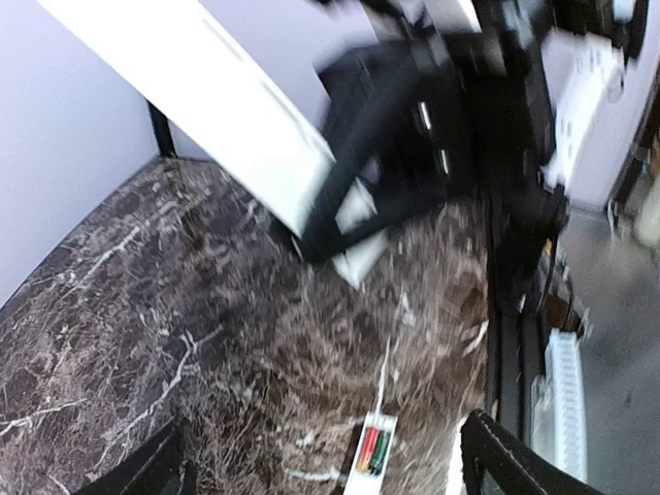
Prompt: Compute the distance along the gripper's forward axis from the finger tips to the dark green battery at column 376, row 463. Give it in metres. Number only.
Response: 0.117

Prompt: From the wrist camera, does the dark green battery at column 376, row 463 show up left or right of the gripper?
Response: right

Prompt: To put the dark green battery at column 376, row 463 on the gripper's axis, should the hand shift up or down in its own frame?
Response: down

